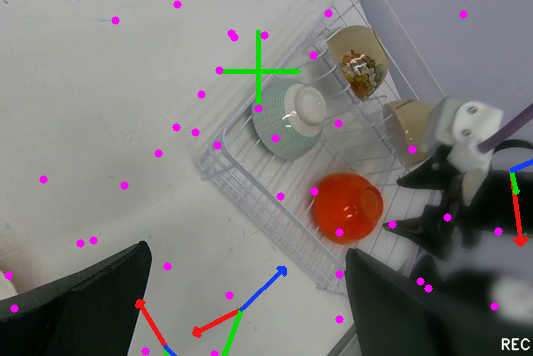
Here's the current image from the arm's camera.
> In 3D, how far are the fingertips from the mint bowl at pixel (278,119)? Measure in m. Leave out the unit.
0.315
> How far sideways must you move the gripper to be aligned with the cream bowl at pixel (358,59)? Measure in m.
right 0.139
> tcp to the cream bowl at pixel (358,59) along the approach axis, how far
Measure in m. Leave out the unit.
0.392
